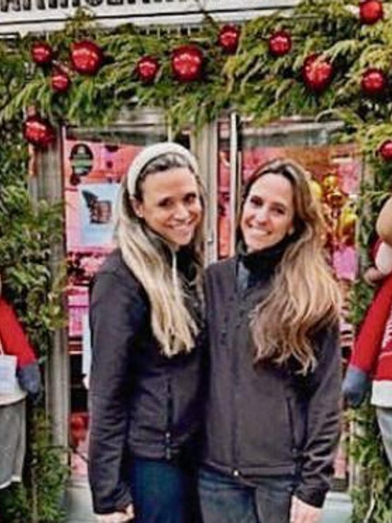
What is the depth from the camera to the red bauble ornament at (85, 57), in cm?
313.9
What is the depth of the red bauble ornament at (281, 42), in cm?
293.8
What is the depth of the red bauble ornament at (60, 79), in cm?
317.4
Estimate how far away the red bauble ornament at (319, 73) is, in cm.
290.2
